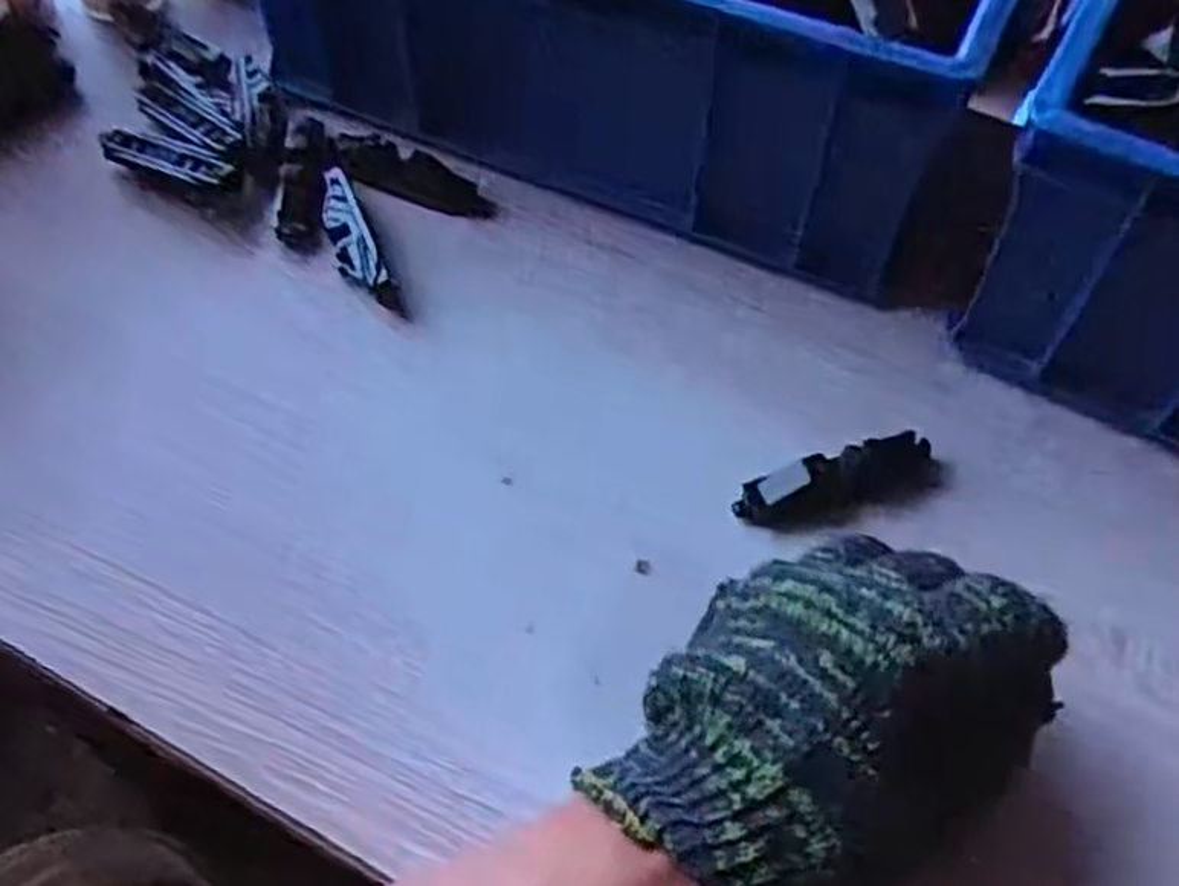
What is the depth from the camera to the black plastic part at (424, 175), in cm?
50.5
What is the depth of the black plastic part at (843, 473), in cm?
41.2
